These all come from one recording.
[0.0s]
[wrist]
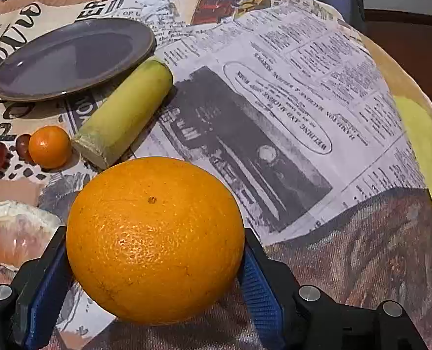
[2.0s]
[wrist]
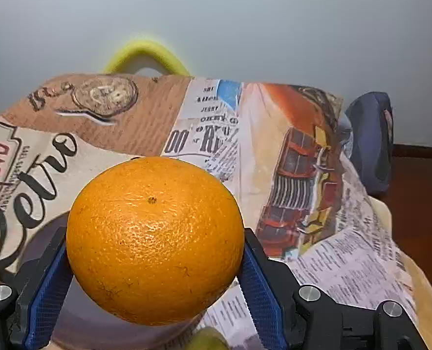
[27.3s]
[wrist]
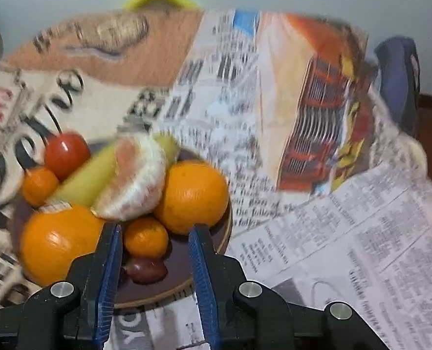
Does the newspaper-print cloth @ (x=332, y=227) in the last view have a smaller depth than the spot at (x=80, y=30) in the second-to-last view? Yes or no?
yes
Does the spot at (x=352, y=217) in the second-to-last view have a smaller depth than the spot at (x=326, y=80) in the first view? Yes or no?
no
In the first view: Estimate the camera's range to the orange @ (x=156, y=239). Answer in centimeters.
about 8.1 centimeters
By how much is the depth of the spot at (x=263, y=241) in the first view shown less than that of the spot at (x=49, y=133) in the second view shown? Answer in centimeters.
27.1 centimeters
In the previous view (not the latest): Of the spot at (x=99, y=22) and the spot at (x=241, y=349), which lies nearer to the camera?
the spot at (x=241, y=349)
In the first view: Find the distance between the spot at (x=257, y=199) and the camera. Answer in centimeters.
about 18.9 centimeters
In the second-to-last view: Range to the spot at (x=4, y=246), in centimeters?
about 27.9 centimeters
